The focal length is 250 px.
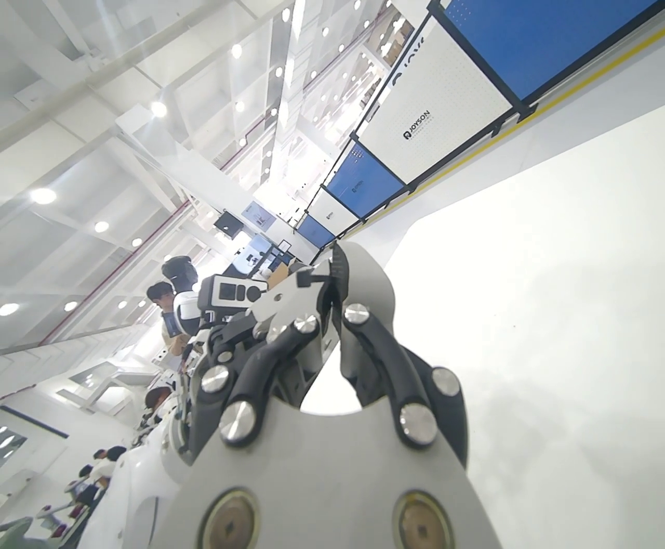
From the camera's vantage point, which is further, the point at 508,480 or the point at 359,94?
the point at 359,94

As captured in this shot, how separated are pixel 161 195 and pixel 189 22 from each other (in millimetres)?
4094

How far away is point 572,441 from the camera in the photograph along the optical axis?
6.64 inches

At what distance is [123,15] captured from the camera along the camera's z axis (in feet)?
14.431

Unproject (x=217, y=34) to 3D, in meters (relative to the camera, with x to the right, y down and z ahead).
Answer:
(-2.712, -5.210, 5.235)

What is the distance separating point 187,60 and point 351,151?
16.255 feet

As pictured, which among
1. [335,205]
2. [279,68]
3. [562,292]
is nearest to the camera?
[562,292]

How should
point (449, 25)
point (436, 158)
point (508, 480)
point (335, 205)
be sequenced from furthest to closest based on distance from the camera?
1. point (335, 205)
2. point (436, 158)
3. point (449, 25)
4. point (508, 480)

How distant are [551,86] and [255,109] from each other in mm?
7484

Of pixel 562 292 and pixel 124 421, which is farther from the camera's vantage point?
pixel 124 421

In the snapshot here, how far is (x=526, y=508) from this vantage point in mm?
164

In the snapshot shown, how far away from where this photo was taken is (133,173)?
5.650 metres

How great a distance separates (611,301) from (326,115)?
8142 millimetres

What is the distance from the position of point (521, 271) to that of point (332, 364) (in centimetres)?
40.8

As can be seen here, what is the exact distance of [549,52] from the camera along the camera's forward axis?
5.130ft

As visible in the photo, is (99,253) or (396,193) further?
(99,253)

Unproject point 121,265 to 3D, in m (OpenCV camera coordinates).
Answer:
(-6.065, 0.067, 6.454)

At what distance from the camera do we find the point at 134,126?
4580 millimetres

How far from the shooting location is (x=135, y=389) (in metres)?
6.179

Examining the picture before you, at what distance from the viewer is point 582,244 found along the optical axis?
0.254 m

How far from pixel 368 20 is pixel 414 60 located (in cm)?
747.2

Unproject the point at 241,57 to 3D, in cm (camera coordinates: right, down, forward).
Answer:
(-244.7, -526.5, 590.5)

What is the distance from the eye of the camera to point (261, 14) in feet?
18.059
